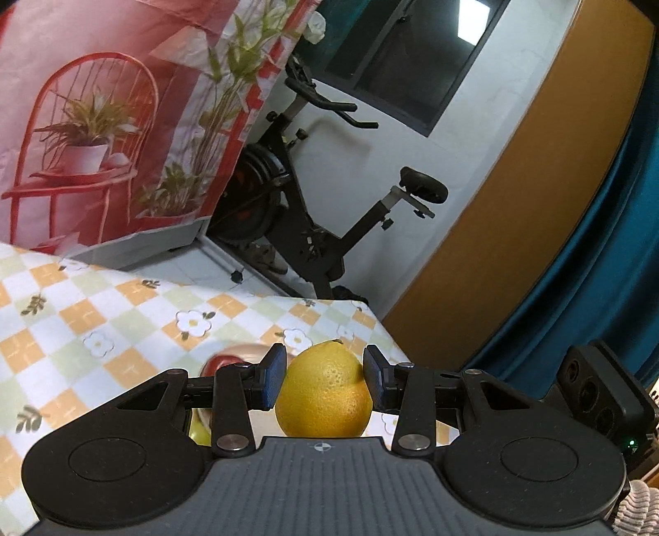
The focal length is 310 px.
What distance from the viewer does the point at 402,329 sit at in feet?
3.19

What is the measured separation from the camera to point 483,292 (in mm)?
838

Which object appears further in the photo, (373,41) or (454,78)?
(373,41)

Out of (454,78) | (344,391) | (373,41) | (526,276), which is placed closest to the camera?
(344,391)

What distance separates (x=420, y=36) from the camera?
1179mm

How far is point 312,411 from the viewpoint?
0.13 m

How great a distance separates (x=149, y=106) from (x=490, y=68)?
55.47 inches

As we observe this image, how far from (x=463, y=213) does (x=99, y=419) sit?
903 mm

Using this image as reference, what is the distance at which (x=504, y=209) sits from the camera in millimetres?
748

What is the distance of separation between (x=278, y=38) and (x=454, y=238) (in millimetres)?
943

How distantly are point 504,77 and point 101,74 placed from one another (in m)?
1.55

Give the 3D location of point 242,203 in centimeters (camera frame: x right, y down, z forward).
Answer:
(-36.4, -34.1, 133.7)

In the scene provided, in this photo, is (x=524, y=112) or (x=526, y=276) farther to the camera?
(x=526, y=276)

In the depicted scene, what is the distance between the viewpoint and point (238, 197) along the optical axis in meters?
1.34

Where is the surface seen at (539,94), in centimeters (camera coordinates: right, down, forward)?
(61.5, -52.5, 59.3)

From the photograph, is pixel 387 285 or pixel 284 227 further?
pixel 387 285

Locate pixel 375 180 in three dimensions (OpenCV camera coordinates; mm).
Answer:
(250, -470, 1401)

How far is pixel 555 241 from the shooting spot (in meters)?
0.70

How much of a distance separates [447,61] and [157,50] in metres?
1.32

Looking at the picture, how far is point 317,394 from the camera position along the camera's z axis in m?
0.13

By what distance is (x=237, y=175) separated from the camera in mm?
1309

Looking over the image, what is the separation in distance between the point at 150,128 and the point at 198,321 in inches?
26.00

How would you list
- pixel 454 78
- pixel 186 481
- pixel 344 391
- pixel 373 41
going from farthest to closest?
1. pixel 373 41
2. pixel 454 78
3. pixel 344 391
4. pixel 186 481
